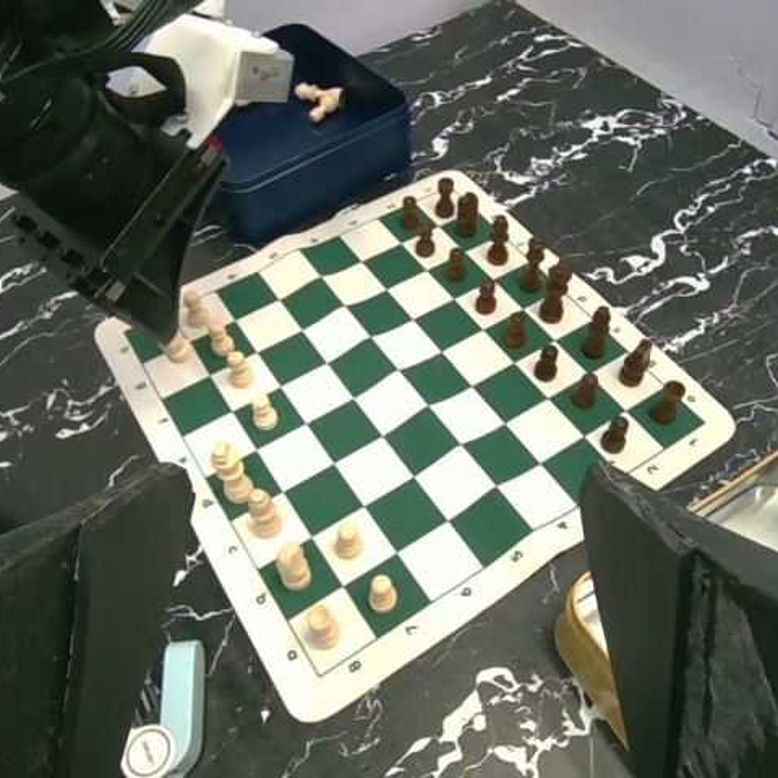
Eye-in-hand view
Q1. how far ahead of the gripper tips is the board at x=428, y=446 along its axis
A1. 18.7 cm

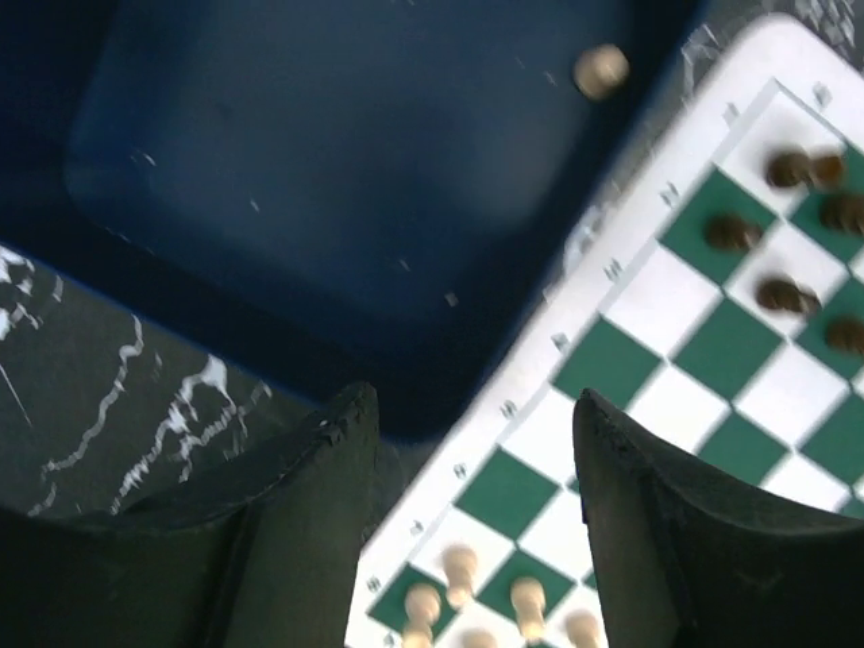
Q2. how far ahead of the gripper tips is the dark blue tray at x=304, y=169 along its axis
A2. 11.4 cm

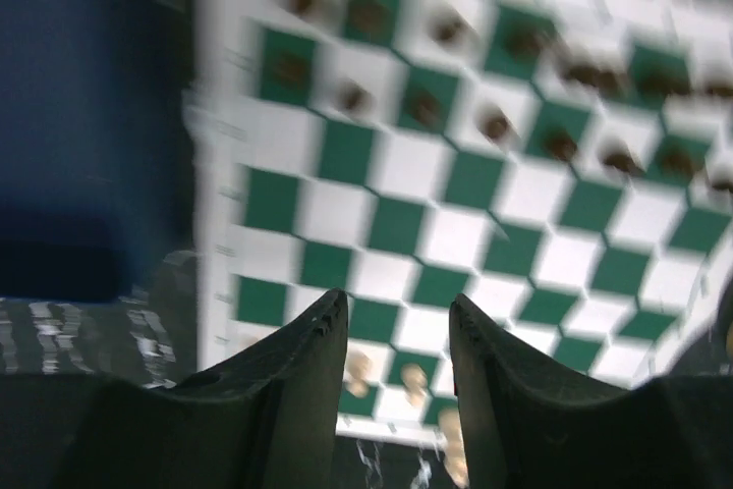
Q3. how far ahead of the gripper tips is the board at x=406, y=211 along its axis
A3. 10.1 cm

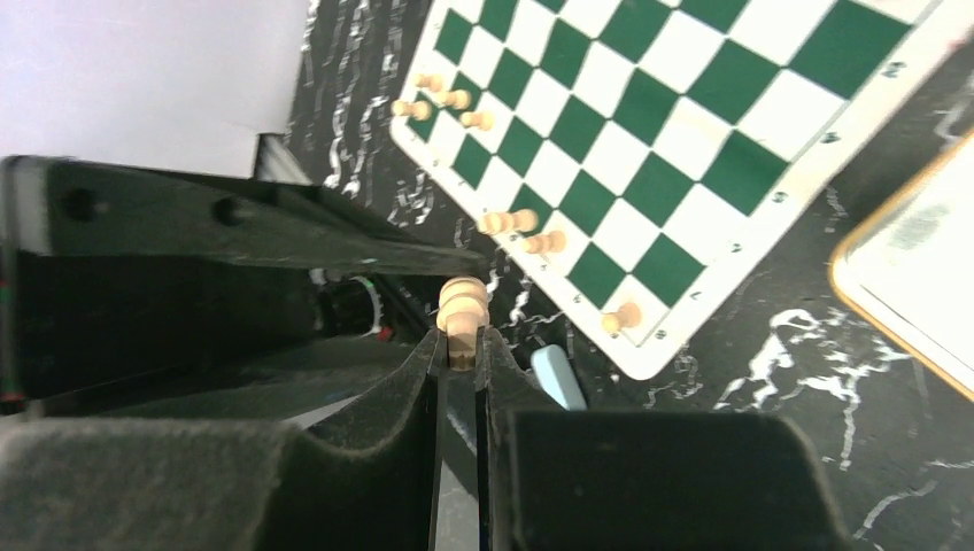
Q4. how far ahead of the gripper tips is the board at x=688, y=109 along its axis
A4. 18.4 cm

